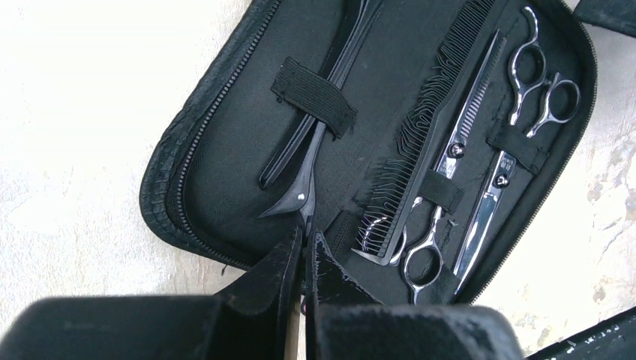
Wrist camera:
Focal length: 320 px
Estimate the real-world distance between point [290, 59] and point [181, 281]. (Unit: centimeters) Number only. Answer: 11.7
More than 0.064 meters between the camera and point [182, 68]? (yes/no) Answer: Yes.
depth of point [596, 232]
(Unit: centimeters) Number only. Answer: 23.1
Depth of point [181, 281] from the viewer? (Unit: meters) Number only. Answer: 0.155
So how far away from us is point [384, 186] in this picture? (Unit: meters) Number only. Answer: 0.167
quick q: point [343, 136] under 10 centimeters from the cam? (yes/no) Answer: No.
